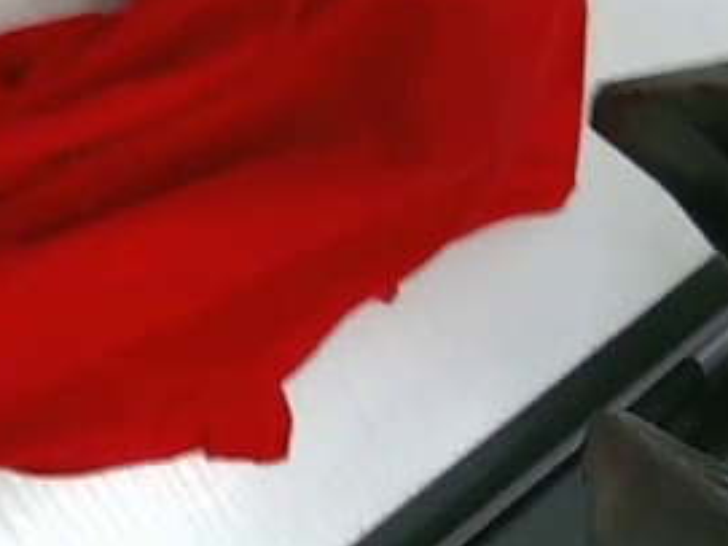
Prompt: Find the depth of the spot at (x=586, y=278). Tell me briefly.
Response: Looks like 48.3 centimeters.

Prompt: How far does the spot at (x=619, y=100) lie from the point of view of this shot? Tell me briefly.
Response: Roughly 25.4 centimeters from the viewpoint.

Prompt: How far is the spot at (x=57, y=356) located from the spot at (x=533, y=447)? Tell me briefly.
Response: They're about 24.0 centimeters apart.

